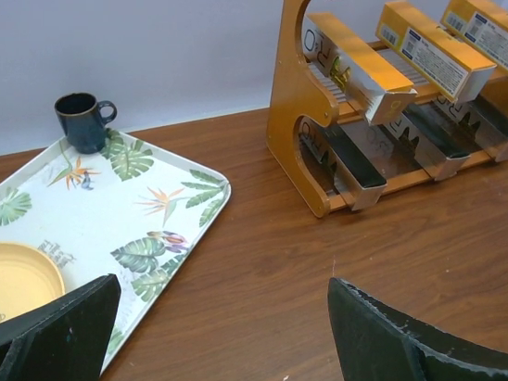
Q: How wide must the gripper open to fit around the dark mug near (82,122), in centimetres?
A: 7.9 centimetres
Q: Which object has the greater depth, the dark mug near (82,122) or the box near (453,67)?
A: The dark mug
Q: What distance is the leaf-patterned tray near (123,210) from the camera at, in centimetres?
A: 52.5 centimetres
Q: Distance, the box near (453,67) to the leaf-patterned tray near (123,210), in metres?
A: 0.479 metres
